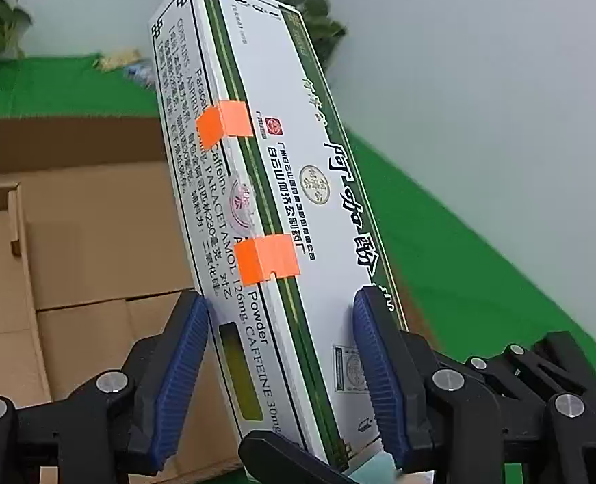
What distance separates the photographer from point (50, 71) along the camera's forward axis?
91.6 centimetres

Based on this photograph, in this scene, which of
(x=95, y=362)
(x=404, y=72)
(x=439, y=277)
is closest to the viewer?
(x=95, y=362)

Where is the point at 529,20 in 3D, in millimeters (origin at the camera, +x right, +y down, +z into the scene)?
(480, -430, 673)

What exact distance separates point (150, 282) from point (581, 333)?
2.464 ft

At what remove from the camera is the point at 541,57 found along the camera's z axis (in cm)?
67.7

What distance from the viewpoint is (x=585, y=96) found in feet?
2.036

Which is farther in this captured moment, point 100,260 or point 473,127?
point 473,127

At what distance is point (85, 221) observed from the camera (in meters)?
0.406

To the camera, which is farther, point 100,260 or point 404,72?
point 404,72

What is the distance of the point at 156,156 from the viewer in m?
0.483

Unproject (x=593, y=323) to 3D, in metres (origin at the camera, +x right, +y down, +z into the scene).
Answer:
(0.577, 0.177, 0.669)

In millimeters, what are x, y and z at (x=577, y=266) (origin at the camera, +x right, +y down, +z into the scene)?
(543, 64, 693)

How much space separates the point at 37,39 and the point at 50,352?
1025 millimetres

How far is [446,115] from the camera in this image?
895 mm

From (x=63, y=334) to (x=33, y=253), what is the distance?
0.295 feet

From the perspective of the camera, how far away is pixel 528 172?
756 millimetres

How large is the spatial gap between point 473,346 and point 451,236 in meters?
0.284

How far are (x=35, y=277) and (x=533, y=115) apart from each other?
33.89 inches

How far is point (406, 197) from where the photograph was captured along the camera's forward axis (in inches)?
33.68

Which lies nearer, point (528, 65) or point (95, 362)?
point (95, 362)

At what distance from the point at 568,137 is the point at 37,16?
1.320 m

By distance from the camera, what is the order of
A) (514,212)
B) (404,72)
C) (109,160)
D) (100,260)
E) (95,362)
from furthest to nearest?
(404,72), (514,212), (109,160), (100,260), (95,362)

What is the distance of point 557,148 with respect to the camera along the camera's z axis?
69.4 cm
